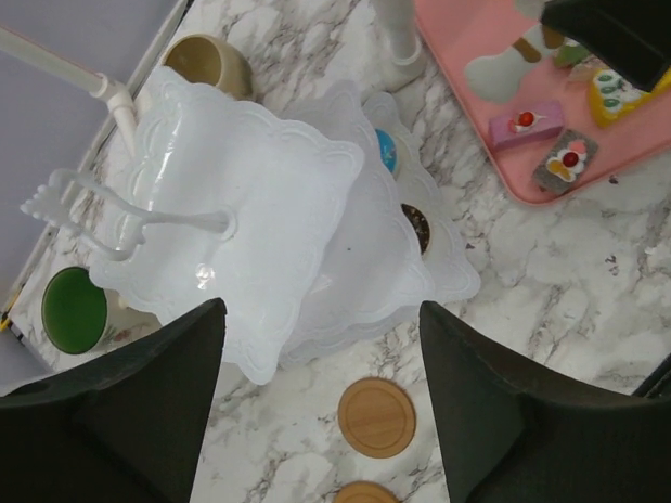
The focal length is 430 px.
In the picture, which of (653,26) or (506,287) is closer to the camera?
(653,26)

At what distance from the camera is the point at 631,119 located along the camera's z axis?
0.411 meters

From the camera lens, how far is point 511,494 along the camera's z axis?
7.2cm

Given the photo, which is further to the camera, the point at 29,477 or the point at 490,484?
the point at 490,484

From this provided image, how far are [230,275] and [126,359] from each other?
171 millimetres

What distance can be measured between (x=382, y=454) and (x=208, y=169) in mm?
375

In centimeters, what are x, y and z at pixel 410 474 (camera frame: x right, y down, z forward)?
(8.4, 24.9, 46.9)

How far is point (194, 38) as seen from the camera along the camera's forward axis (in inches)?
18.74

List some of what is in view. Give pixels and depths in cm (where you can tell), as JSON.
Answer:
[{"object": "white three-tier stand", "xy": [240, 196], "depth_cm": 26.0}, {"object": "chocolate donut", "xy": [416, 228]}, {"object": "blue pastry", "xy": [386, 151]}, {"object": "tan mug", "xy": [207, 61], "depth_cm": 50.4}, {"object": "green-lined mug", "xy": [75, 310], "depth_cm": 52.5}, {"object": "pink slice", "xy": [527, 121], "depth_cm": 40.0}]

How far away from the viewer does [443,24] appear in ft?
1.552

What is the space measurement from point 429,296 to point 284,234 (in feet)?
0.463

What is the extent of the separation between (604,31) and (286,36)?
0.396 m

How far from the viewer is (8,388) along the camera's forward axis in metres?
0.623

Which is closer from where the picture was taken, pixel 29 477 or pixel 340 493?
pixel 29 477

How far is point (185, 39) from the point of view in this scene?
0.478 m

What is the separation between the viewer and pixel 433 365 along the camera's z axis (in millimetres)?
127

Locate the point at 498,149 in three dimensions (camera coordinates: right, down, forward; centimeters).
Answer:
(16.9, -10.7, 44.0)

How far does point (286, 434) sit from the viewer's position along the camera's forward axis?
0.518 metres
